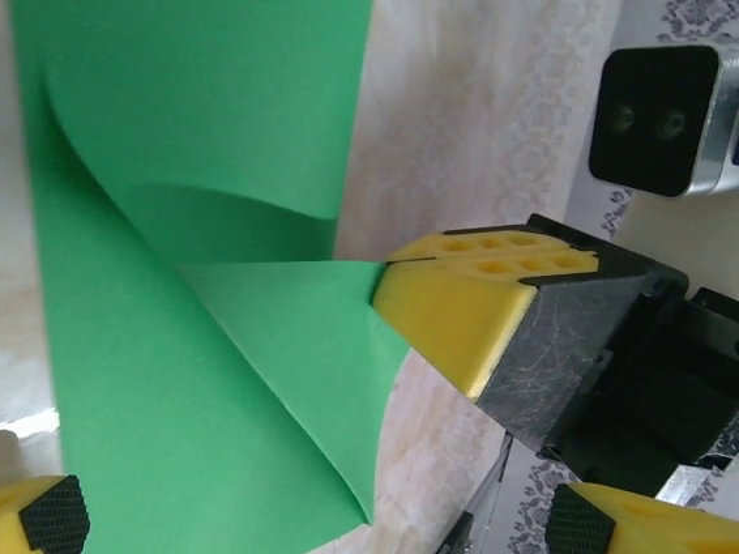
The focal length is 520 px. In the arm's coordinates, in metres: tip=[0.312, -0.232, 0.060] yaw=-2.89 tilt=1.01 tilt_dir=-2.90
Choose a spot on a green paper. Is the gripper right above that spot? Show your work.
Green paper: at (204, 431)
Where the gripper would land: (143, 420)
Error right in the picture ≈ 0.017 m
Error up in the picture ≈ -0.015 m
Picture right, in the arm's axes = (cos(yaw), sin(yaw)) = (cos(-2.89), sin(-2.89)) = (-0.969, -0.249)
Picture up, in the arm's axes = (-sin(yaw), cos(yaw)) = (0.249, -0.969)
Move = error right * picture right + error up * picture up = 0.017 * (-0.969, -0.249) + (-0.015) * (0.249, -0.969) = (-0.020, 0.010) m
New position = tip + move = (0.312, -0.232) + (-0.020, 0.010) = (0.292, -0.222) m
Length of the move = sqrt((-0.020)^2 + 0.010^2) = 0.022 m
Lined up (within 0.02 m)? 0.022 >= 0.02, so no
